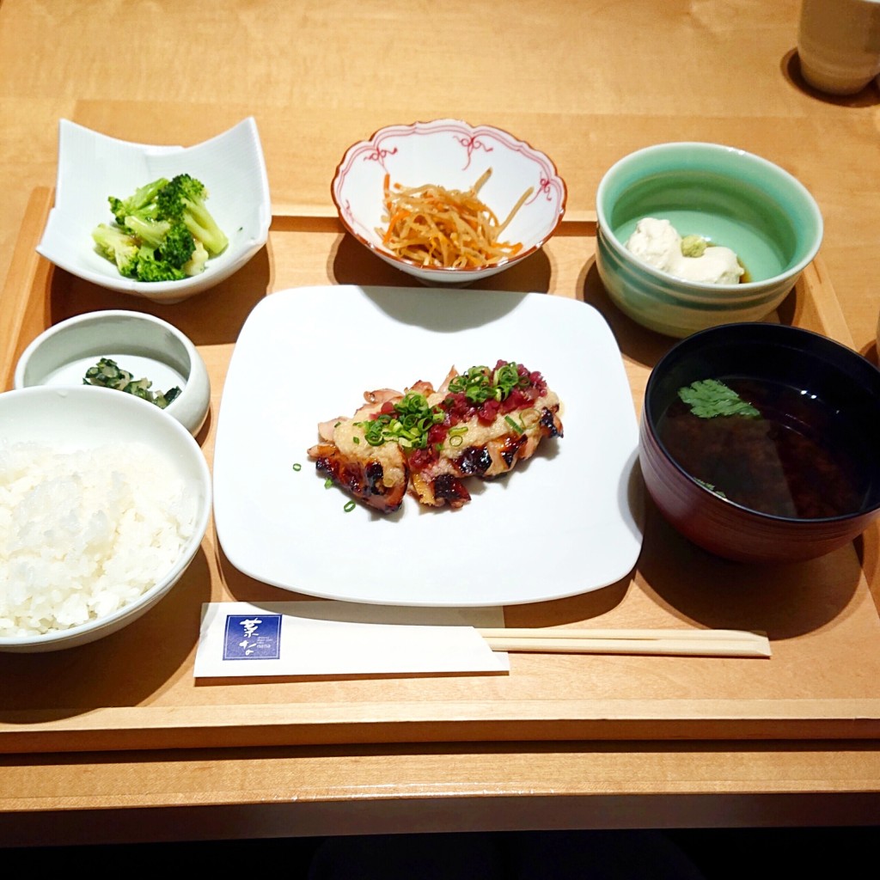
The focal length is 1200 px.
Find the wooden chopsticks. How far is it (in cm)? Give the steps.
Position in the image: (630, 642)
Endpoints: (477, 631), (767, 644)
Span in pixels = √((767 - 477)² + (644 - 631)²) = 290 px
True span ≈ 13.6 cm
Distance from the camera = focal length · true span / span in pixels = 1200 · 13.6 / 290 = 56.3 cm
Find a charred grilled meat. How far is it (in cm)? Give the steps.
Position in the image: (439, 436)
Endpoints: (320, 470), (559, 401)
Span in pixels = √((559 - 320)² + (470 - 401)²) = 249 px
True span ≈ 12.5 cm
Distance from the camera = focal length · true span / span in pixels = 1200 · 12.5 / 249 = 60.2 cm
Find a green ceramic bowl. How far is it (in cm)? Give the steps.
Position in the image: (708, 213)
Endpoints: (597, 235), (821, 229)
Span in pixels = √((821 - 597)² + (235 - 229)²) = 224 px
True span ≈ 12.6 cm
Distance from the camera = focal length · true span / span in pixels = 1200 · 12.6 / 224 = 67.5 cm
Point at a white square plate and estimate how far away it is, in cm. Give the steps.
Position in the image: (418, 543)
Endpoints: (217, 427), (636, 476)
Span in pixels = √((636 - 217)² + (476 - 427)²) = 422 px
True span ≈ 21.3 cm
Distance from the camera = focal length · true span / span in pixels = 1200 · 21.3 / 422 = 60.6 cm
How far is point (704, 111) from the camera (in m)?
0.832
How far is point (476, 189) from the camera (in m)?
0.724
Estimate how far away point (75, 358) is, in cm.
63.2
